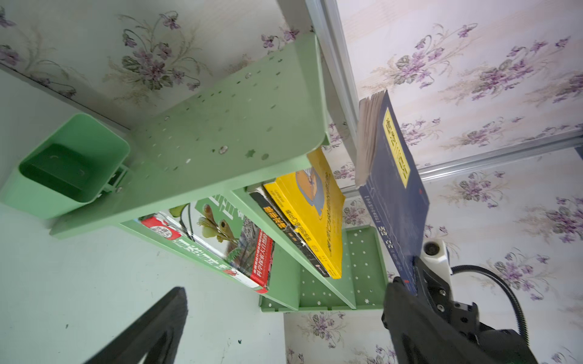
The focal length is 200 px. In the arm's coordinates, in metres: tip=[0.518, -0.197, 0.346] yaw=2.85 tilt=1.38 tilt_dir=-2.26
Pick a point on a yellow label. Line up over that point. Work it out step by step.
Yellow label: at (395, 146)
Where the gripper would land: (4, 326)
Error right in the image ≈ 0.113 m
Error up in the image ≈ 0.159 m
Image right, in the arm's axes = (cos(yaw), sin(yaw)) = (cos(2.85), sin(2.85)) = (-0.958, 0.287)
Image up, in the arm's axes = (-sin(yaw), cos(yaw)) = (-0.287, -0.958)
Move = error right × image right + error up × image up = 0.113 × (-0.958, 0.287) + 0.159 × (-0.287, -0.958) = (-0.154, -0.120) m
Goal = tip + move = (0.518, -0.197) + (-0.154, -0.120) = (0.364, -0.317) m
Length of the move = √((-0.154)² + (-0.120)²) = 0.195 m
Lined up before the move (within 0.02 m)? 0.195 ≥ 0.02, so no
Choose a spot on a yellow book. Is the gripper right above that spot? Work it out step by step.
Yellow book: at (306, 193)
Where the gripper would land: (4, 326)
Error right in the image ≈ 0.095 m
Error up in the image ≈ 0.118 m
Image right, in the arm's axes = (cos(yaw), sin(yaw)) = (cos(2.85), sin(2.85)) = (-0.958, 0.287)
Image up, in the arm's axes = (-sin(yaw), cos(yaw)) = (-0.287, -0.958)
Move = error right × image right + error up × image up = 0.095 × (-0.958, 0.287) + 0.118 × (-0.287, -0.958) = (-0.125, -0.086) m
Goal = tip + move = (0.518, -0.197) + (-0.125, -0.086) = (0.393, -0.283) m
Length of the move = √((-0.125)² + (-0.086)²) = 0.152 m
Lined up (within 0.02 m)? 0.152 ≥ 0.02, so no
